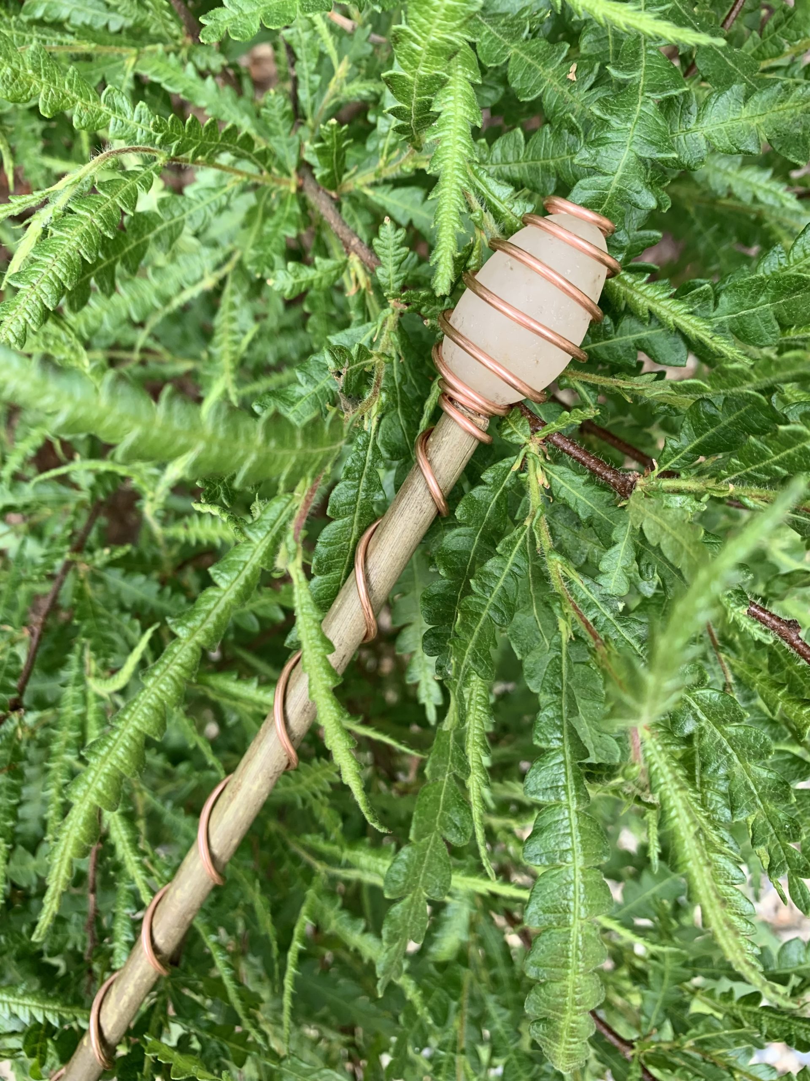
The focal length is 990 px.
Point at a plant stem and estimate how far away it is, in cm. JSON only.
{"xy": [584, 456], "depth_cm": 17.7}
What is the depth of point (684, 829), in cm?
16.0
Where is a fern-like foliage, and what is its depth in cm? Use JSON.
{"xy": [159, 697], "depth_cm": 17.8}
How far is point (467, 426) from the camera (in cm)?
17.1
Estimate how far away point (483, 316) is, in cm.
16.5
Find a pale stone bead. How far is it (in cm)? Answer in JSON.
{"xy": [533, 305], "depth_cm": 16.3}
